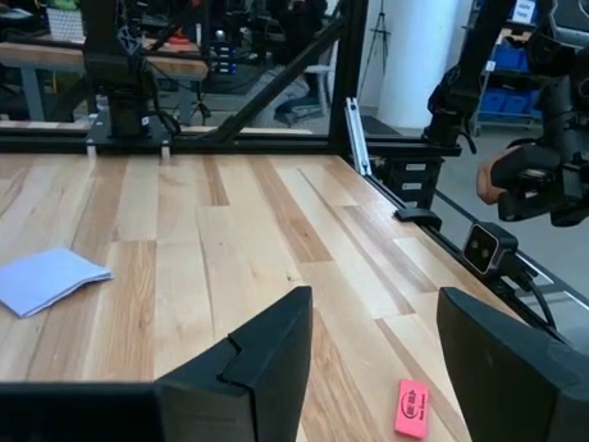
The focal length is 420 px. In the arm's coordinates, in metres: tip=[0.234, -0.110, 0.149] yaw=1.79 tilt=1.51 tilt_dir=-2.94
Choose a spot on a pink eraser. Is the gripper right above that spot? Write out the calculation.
Pink eraser: at (412, 395)
Going straight down, the gripper lands: below the picture
Gap right in the picture ≈ 0.059 m
Gap up in the picture ≈ 0.121 m
Picture right, in the arm's axes = (cos(yaw), sin(yaw)) = (cos(1.79), sin(1.79)) = (-0.217, 0.976)
Picture up, in the arm's axes = (-sin(yaw), cos(yaw)) = (-0.976, -0.217)
Move = gap right × picture right + gap up × picture up = 0.059 × (-0.217, 0.976) + 0.121 × (-0.976, -0.217) = (-0.131, 0.031) m
Goal = tip + move = (0.234, -0.110) + (-0.131, 0.031) = (0.103, -0.079) m
Distance to move = √((-0.131)² + 0.031²) = 0.135 m
Lined up (within 0.02 m)? 0.135 ≥ 0.02, so no
